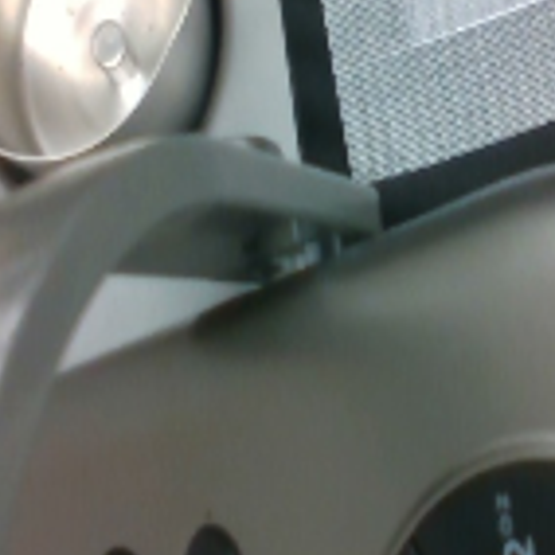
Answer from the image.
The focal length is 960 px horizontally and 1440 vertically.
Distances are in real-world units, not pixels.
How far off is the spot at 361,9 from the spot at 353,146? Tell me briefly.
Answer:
That's roughly 1.9 inches.
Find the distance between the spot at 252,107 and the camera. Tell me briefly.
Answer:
Its depth is about 13.7 inches.
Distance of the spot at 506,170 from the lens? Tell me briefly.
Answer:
It's roughly 18.6 inches from the lens.
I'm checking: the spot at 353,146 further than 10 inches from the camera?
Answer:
Yes.
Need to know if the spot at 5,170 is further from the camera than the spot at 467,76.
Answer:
No.
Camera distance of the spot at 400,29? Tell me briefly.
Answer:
It's 19.0 inches away.
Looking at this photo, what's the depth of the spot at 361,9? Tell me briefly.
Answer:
It's about 19.1 inches away.
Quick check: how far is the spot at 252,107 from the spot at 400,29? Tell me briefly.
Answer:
Close to 6.3 inches.
